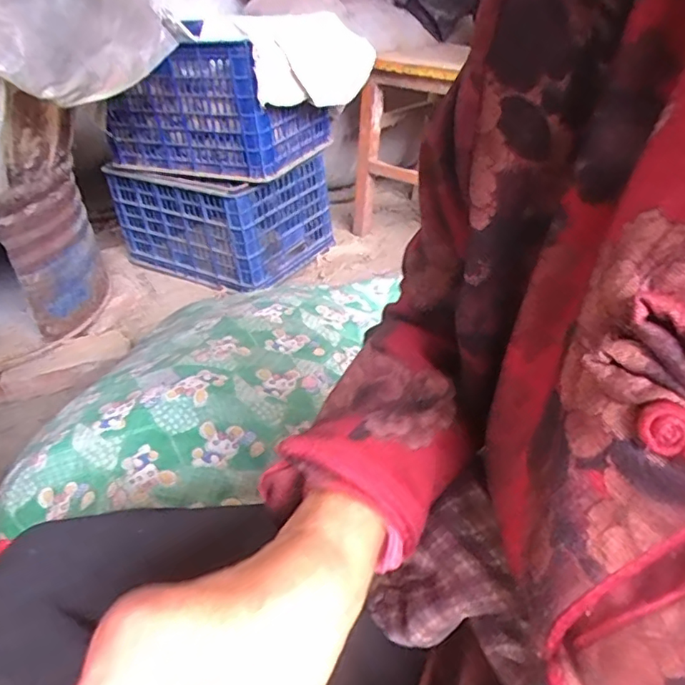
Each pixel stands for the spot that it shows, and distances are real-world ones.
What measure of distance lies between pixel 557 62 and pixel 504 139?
0.03m

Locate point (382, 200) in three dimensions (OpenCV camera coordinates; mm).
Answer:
(139, -497, 1952)

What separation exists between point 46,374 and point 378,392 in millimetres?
1001

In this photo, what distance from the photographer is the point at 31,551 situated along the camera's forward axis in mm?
309

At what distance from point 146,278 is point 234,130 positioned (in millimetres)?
501

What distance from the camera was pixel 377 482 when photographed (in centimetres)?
22.7

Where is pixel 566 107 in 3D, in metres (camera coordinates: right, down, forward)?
(0.072, -0.075, 0.179)

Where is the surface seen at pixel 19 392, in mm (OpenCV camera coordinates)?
(-626, 98, 1080)

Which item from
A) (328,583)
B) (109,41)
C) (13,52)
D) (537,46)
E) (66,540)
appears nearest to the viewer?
(537,46)

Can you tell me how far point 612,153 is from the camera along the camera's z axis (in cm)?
16.5

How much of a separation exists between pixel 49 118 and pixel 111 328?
1.517ft

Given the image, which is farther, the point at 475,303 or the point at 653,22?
the point at 475,303

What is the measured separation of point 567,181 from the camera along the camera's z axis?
19.9 cm

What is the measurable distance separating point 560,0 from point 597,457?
0.13 meters

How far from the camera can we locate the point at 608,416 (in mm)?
140

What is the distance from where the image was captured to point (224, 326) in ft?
2.48

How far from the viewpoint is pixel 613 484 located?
14.0 cm

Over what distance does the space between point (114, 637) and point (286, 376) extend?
20.11 inches

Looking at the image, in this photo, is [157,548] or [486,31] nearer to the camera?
[486,31]

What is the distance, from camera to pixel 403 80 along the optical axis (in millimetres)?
1337

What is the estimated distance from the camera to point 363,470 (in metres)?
0.23

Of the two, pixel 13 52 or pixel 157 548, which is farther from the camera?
pixel 13 52

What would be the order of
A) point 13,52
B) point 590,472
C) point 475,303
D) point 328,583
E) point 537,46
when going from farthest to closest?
1. point 13,52
2. point 475,303
3. point 328,583
4. point 537,46
5. point 590,472
